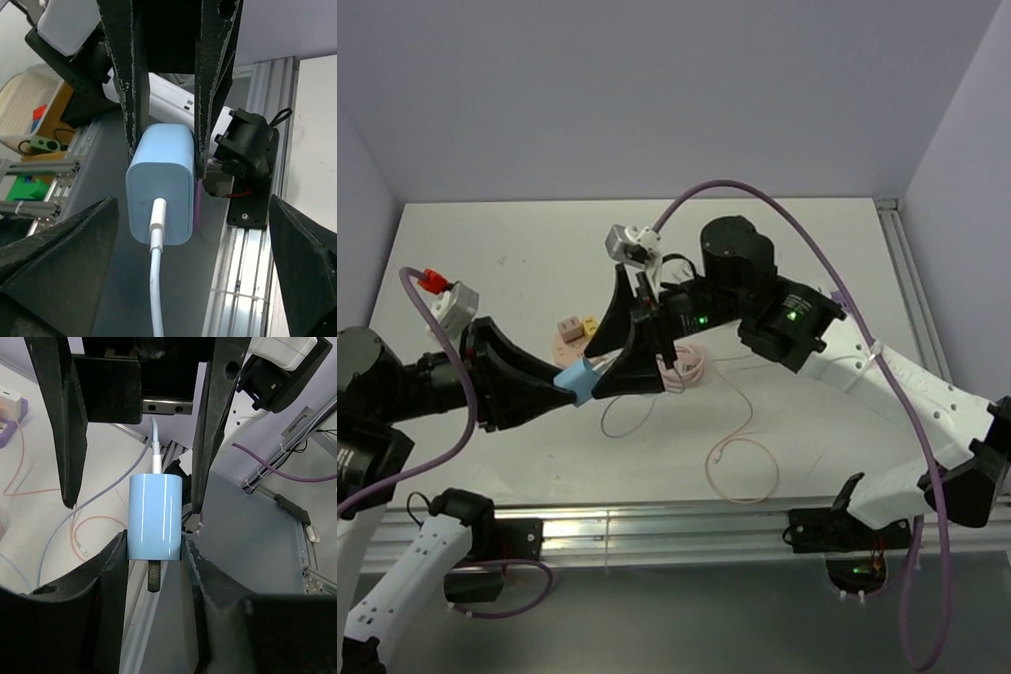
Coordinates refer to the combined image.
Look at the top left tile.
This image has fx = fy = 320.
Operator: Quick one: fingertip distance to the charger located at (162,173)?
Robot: 28 millimetres
